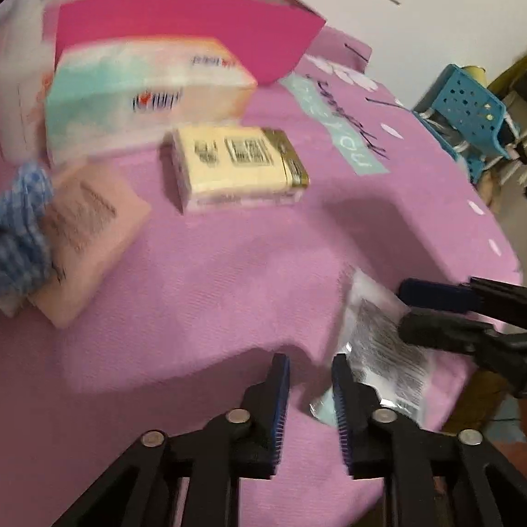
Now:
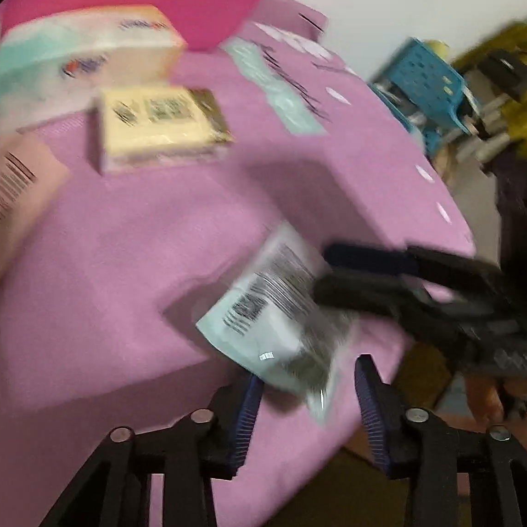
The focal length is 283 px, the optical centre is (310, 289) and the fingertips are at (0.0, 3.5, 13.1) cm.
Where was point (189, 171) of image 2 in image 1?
[268, 213]
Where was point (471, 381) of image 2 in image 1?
[524, 406]
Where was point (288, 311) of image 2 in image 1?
[377, 353]
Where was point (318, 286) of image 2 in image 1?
[402, 325]
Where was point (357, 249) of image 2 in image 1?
[429, 287]
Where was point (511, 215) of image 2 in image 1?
out of view
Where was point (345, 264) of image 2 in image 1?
[419, 303]
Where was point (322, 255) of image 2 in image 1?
[397, 296]
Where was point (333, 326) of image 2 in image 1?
[415, 365]
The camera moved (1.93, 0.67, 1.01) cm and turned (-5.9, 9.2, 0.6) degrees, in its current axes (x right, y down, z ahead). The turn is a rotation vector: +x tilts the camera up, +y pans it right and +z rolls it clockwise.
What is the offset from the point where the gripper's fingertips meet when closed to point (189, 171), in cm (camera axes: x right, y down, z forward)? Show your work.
Same point in image 1: (268, 213)
Lens distortion: too large to triangulate
Depth ~ 14.4 cm
Right of the camera ~ -7.1 cm
Down from the camera ~ -6.9 cm
Offset = (right, down, depth) - fingertips = (-7.1, -6.9, 14.4) - (0.0, 3.5, 13.1) = (-7.1, -10.4, 1.3) cm
Is that point where the fingertips would close? no
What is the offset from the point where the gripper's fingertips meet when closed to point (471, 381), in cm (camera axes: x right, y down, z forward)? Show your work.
Same point in image 1: (524, 406)
Lens distortion: too large to triangulate
Depth ~ 17.4 cm
Right of the camera ~ 11.6 cm
Down from the camera ~ 6.7 cm
Offset = (right, down, depth) - fingertips = (11.6, 6.7, 17.4) - (0.0, 3.5, 13.1) = (11.6, 3.2, 4.3) cm
Is that point where the fingertips would close? no
